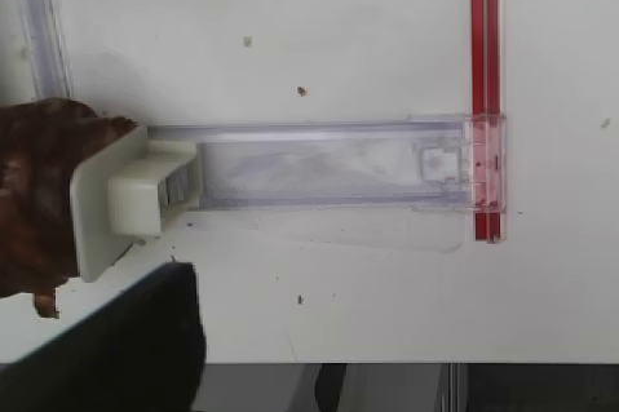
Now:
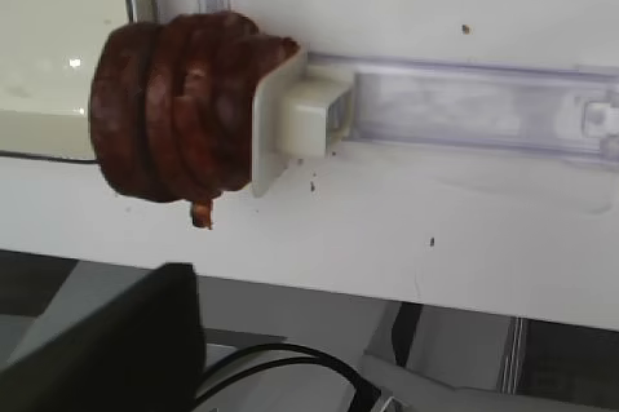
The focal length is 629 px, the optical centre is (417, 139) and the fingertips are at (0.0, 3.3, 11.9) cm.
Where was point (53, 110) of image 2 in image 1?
out of view
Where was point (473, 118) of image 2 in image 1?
[320, 175]
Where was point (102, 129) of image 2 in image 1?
out of view
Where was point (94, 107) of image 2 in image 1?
out of view
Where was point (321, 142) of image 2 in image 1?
[155, 218]
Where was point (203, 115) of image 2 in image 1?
[23, 207]
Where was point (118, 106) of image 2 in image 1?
out of view
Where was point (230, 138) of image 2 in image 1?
[54, 226]
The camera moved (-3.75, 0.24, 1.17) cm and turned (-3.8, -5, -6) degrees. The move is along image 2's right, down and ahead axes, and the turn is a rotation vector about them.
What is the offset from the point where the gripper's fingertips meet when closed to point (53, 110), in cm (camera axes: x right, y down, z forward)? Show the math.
Match in image 1: out of view, so can't triangulate
Estimated depth ≈ 26.7 cm
Right of the camera ≈ -15.3 cm
Down from the camera ≈ -1.2 cm
From the fingertips = (right, down, depth) - fingertips = (-15.3, -1.2, 26.7) - (0.0, 3.3, 11.9) = (-15.3, -4.5, 14.8) cm
Would closing now pinch that exact spot? no
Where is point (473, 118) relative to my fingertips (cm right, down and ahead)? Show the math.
Match in image 1: (320, 175)
Lens distortion: small
With the camera's turn undone = (320, 175) rotated by (3.8, 5, 6) degrees = (375, 126)
Parallax in x = 375 - 473 = -98 px
Pixels from centre = 375 - 417 = -42 px
Depth = (focal length × move right - pixels from centre × move ahead) / parallax = (629 × (-3.75) - (-42) × 1.17) / (-98) = (-2358.75 - (-49.14)) / (-98) = -2309.61 / (-98) = 23.6 cm
Right of the camera = (x - centre x) × depth / focal length = (473 - 417) × 23.6 / 629 = 2.1 cm
Down from the camera = (y - centre y) × depth / focal length = (118 - 139) × 23.6 / 629 = -0.8 cm
From the fingertips = (right, down, depth) - fingertips = (2.1, -0.8, 23.6) - (0.0, 3.3, 11.9) = (2.1, -4.1, 11.7) cm
Would closing now pinch that exact spot? no
